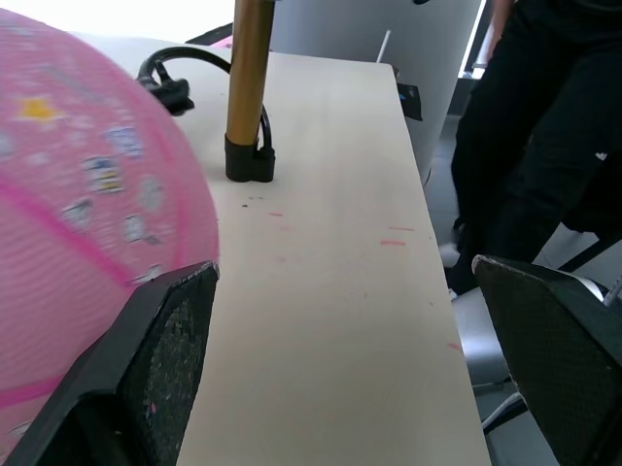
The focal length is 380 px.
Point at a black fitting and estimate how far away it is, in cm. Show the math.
Location: (247, 164)
Edges: (225, 158), (274, 158)
Size in pixels = 274 - 225 = 49 px
Physical size: about 4.3 cm
Depth = focal length * physical size / size in pixels = 380 * 4.3 / 49 = 33.3 cm
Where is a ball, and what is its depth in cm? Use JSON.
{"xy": [107, 206], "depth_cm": 9.2}
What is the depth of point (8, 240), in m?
0.074
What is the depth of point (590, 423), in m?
0.062
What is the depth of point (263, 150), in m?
0.345
